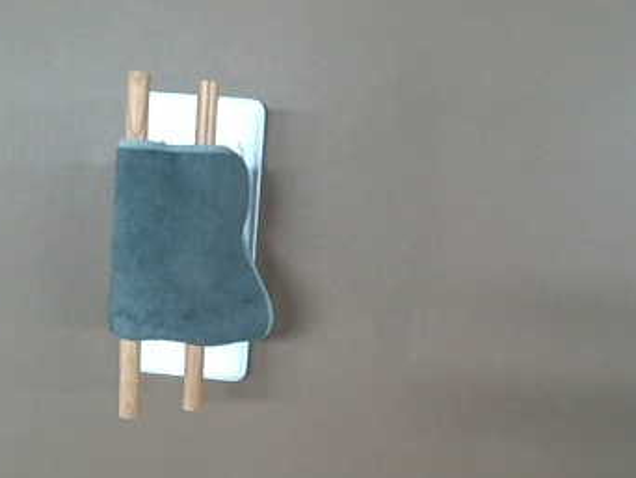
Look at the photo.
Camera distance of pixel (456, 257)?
Approx. 614 mm.

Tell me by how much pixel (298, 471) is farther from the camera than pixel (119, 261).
Approx. 130 mm.

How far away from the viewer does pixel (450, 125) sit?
Approx. 608 mm.

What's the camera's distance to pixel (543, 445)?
Approx. 617 mm.

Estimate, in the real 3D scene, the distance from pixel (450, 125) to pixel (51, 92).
Approx. 342 mm.

